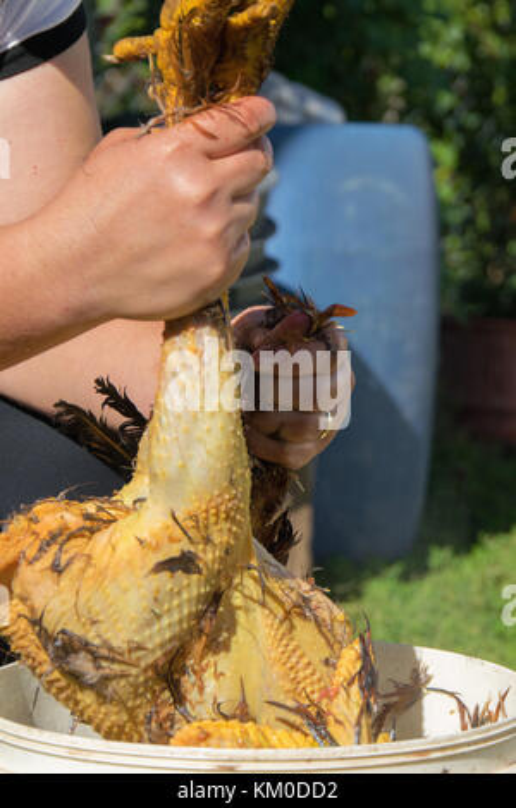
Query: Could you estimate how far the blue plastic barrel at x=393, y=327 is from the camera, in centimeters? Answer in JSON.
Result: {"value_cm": 302.0}
